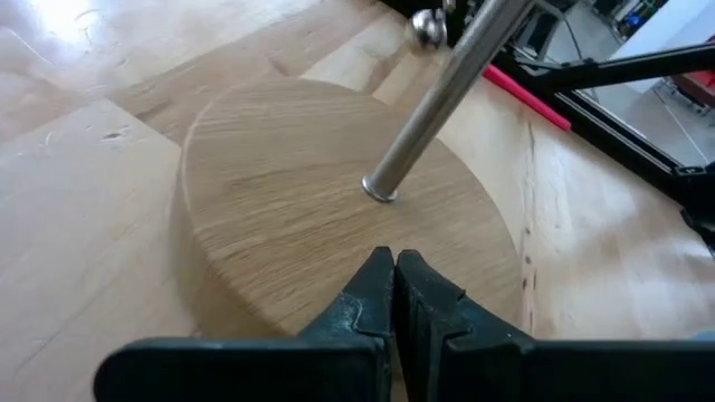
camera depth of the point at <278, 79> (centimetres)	14.6
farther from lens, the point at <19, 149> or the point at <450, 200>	point at <450, 200>
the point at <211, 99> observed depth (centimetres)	12.8
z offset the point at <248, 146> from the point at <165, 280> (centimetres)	2.8
